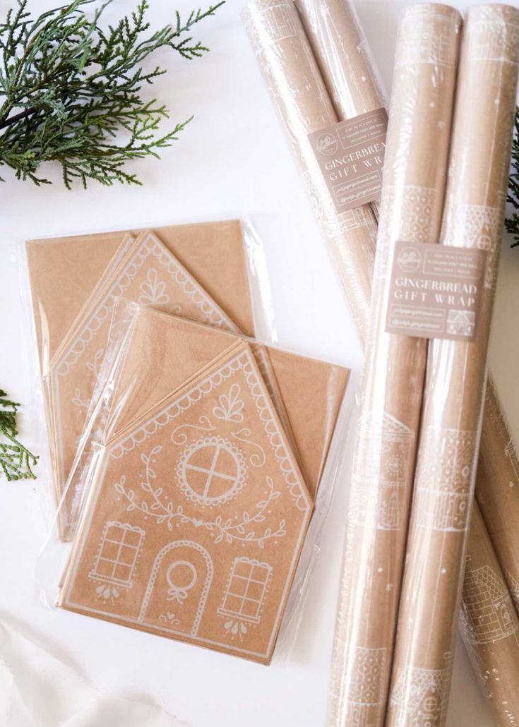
**Question:** How wide should I open the fingers to get around the plastic wrapped paper roll @ (394, 370) in centimeters? Digits only.
**Answer:** 3.1

